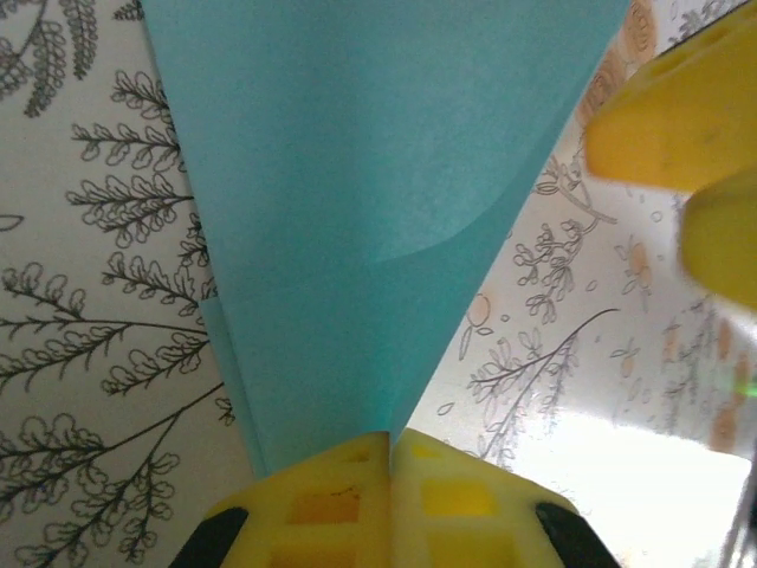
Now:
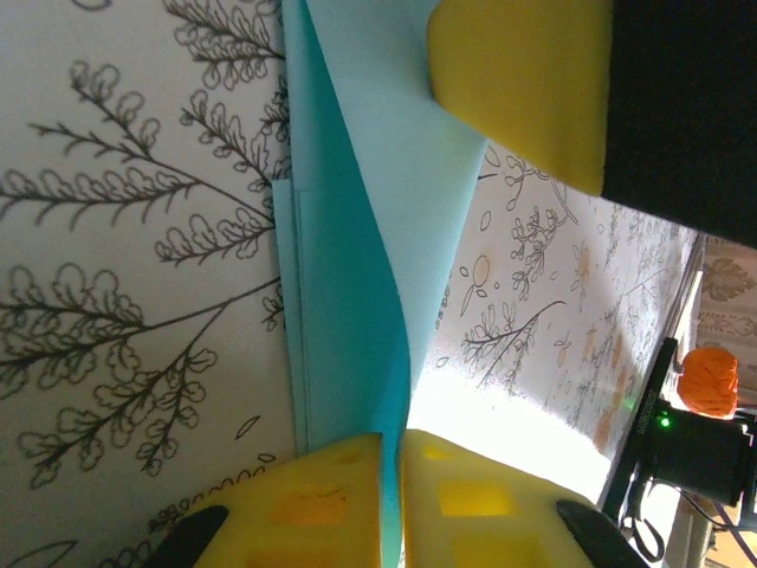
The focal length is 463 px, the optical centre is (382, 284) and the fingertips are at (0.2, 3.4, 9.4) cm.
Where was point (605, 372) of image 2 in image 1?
[708, 367]
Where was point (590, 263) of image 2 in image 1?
[649, 257]
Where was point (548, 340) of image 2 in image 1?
[599, 353]
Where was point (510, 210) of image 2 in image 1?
[506, 239]
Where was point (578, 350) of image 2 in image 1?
[655, 353]
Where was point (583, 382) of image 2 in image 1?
[672, 386]
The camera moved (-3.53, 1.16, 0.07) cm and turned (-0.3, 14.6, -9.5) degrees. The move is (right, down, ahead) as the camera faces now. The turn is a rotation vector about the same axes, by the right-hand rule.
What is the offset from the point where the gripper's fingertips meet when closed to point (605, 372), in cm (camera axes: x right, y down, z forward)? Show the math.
In image 1: (708, 367)
Lens distortion: small
Corrected for the turn = (708, 367) rotated by (0.3, -14.6, 9.5) degrees = (541, 392)
Parallax in x = 541 - 605 = -64 px
Pixels from centre = 541 - 382 = 159 px
Depth = (focal length · move right - pixels from centre · move ahead) / parallax = (463 · (-3.53) - 159 · 0.07) / (-64) = (-1634.39 - 11.13) / (-64) = -1645.52 / (-64) = 25.7 cm
Right of the camera = (x - centre x) · depth / focal length = (605 - 382) · 25.7 / 463 = 12.4 cm
Down from the camera = (y - centre y) · depth / focal length = (372 - 284) · 25.7 / 463 = 4.9 cm
Offset = (right, down, depth) - fingertips = (12.4, 4.9, 25.7) - (0.2, 3.4, 9.4) = (12.2, 1.5, 16.3) cm
Between the fingers? no
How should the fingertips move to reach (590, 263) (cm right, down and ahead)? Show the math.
In image 1: (649, 257)
Lens distortion: small
Corrected for the turn = (649, 257) rotated by (0.3, -14.6, 9.5) degrees = (511, 288)
Parallax in x = 511 - 590 = -79 px
Pixels from centre = 511 - 382 = 129 px
Depth = (focal length · move right - pixels from centre · move ahead) / parallax = (463 · (-3.53) - 129 · 0.07) / (-79) = (-1634.39 - 9.03) / (-79) = -1643.42 / (-79) = 20.8 cm
Right of the camera = (x - centre x) · depth / focal length = (590 - 382) · 20.8 / 463 = 9.3 cm
Down from the camera = (y - centre y) · depth / focal length = (263 - 284) · 20.8 / 463 = -0.9 cm
Offset = (right, down, depth) - fingertips = (9.3, -0.9, 20.8) - (0.2, 3.4, 9.4) = (9.1, -4.3, 11.4) cm
Between the fingers? no
